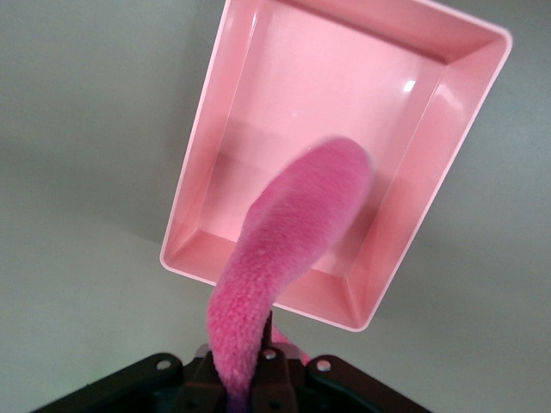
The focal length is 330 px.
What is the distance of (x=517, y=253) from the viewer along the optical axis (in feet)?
1.423

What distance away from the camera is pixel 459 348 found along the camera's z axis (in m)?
0.483

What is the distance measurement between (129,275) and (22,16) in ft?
1.124

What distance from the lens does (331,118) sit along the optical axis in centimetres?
39.8

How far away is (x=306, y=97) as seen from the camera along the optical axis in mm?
392

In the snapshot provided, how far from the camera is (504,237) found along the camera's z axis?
0.428m

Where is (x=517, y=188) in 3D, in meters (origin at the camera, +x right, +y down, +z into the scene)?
(0.297, -0.025, 0.408)

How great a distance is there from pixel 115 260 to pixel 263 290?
41.2 centimetres

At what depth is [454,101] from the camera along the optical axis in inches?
13.27

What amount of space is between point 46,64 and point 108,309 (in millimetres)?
343

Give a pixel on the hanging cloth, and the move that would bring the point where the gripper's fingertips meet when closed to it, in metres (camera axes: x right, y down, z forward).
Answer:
[285, 250], offset (0.014, -0.041, -0.018)

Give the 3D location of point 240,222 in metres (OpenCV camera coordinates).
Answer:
(-0.049, 0.019, 0.446)

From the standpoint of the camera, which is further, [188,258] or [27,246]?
[27,246]

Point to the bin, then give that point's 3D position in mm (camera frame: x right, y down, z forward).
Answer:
(430, 198), at (150, -9, 325)

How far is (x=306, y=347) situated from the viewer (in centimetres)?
49.8

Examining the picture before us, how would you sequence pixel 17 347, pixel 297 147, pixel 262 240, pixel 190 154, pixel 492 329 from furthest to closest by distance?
pixel 17 347 > pixel 492 329 > pixel 297 147 > pixel 190 154 > pixel 262 240

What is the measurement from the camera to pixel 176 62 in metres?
0.389

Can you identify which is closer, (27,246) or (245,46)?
(245,46)

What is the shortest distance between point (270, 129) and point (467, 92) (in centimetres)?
21.1
